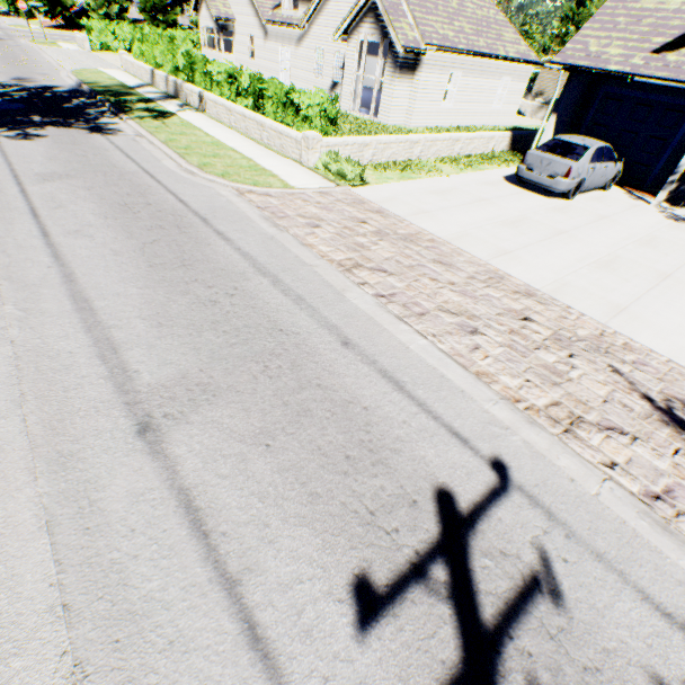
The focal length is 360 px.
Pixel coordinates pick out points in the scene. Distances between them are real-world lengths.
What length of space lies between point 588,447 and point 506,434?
3.13ft

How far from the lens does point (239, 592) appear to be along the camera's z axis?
8.89 feet

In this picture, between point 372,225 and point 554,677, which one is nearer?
point 554,677

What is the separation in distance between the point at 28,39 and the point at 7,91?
75.2ft

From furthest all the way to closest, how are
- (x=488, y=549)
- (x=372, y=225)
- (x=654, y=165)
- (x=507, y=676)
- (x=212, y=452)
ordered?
1. (x=654, y=165)
2. (x=372, y=225)
3. (x=212, y=452)
4. (x=488, y=549)
5. (x=507, y=676)

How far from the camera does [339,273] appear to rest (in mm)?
6583

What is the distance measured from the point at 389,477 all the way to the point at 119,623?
2405 millimetres

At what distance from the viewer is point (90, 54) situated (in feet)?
88.3

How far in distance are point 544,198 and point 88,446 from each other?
13849mm

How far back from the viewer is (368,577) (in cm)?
290

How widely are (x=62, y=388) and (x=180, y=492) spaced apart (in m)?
1.97

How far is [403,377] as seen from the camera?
4.73 metres

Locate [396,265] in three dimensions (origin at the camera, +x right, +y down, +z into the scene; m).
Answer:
(1.02, -1.49, 7.01)

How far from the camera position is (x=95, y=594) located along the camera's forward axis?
258cm

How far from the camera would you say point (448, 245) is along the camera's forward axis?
8.25 metres

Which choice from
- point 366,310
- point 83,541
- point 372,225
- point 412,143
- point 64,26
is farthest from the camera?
point 64,26

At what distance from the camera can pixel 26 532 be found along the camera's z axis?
2.82 metres

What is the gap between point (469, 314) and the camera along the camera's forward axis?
5.99m

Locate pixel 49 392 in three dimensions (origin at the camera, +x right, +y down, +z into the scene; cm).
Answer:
(-319, 55, 385)

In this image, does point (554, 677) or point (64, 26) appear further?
point (64, 26)

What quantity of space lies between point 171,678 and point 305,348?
3.42 meters

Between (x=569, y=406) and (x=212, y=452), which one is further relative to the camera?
(x=569, y=406)

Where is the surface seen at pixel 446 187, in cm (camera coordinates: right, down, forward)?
(333, -496, 1171)
